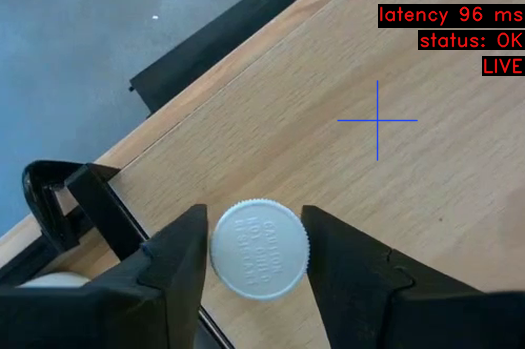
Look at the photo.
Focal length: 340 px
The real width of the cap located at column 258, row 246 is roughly 2.6 centimetres.
